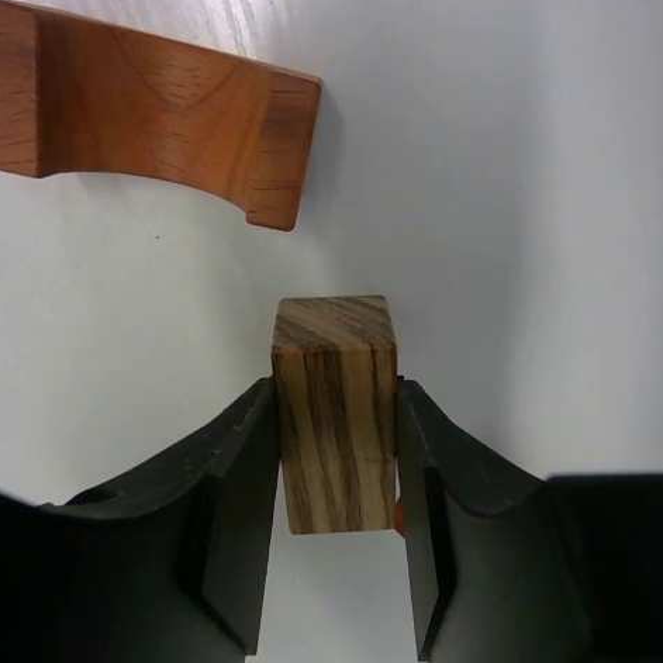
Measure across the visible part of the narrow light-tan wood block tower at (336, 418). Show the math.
True size ≈ 6.3 cm
Edges: (332, 297), (341, 530)
Size in pixels = √((341 - 332)² + (530 - 297)²) = 233 px
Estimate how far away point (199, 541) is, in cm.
7.4
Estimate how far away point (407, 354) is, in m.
0.163
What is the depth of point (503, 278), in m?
0.154
